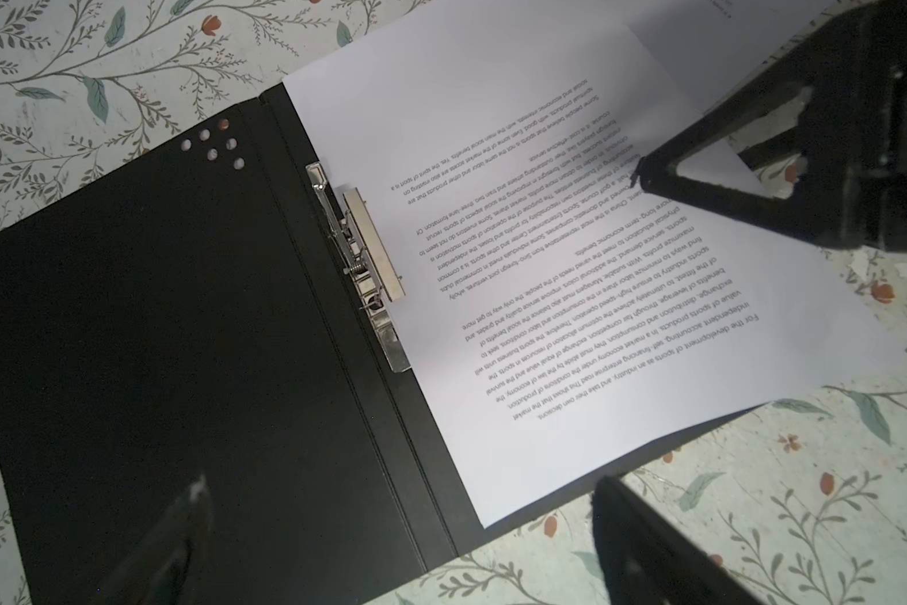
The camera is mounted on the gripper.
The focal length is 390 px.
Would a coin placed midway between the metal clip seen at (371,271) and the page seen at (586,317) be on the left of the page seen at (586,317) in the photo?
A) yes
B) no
A
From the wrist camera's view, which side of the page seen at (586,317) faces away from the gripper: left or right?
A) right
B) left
A
